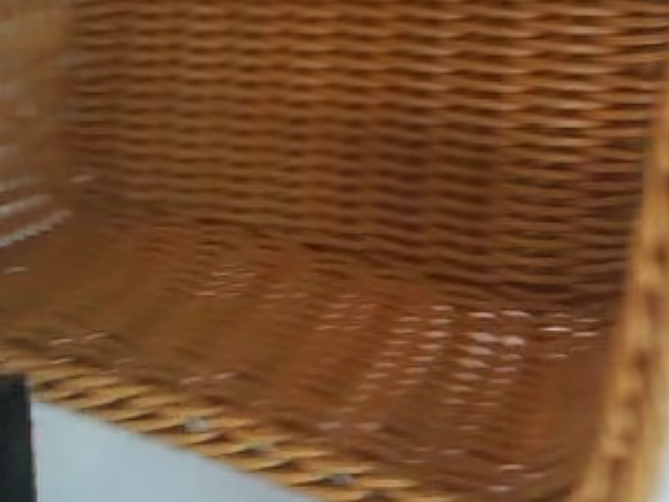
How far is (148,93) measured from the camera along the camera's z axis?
15.30 inches

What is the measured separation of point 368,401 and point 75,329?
98 millimetres

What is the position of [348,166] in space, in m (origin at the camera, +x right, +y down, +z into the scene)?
(0.005, -0.026, 0.351)

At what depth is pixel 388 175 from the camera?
13.55 inches

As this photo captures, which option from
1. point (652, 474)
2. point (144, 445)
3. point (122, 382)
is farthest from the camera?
point (144, 445)

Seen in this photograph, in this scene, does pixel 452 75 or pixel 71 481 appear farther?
pixel 71 481

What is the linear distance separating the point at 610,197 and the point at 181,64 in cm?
15.4

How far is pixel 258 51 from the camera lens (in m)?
0.362

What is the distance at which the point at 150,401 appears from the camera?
0.306m

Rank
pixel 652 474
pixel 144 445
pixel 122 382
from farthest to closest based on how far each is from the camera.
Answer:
pixel 144 445 → pixel 122 382 → pixel 652 474

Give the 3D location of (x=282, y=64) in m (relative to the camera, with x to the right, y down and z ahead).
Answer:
(-0.016, -0.059, 0.358)

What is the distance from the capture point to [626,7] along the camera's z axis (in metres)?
0.293

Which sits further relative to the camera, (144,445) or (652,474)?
(144,445)

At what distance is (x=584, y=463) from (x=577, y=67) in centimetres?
11.8

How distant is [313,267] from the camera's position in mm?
357

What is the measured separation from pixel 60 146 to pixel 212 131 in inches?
2.62

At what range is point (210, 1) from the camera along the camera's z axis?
1.212 feet

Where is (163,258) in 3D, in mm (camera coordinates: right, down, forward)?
(-54, 3, 373)

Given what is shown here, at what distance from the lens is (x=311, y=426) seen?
28.5cm

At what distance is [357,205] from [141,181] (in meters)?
0.086

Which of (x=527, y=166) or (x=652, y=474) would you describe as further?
(x=527, y=166)

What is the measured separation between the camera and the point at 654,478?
22.5 centimetres

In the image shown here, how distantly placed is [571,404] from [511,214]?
0.066m
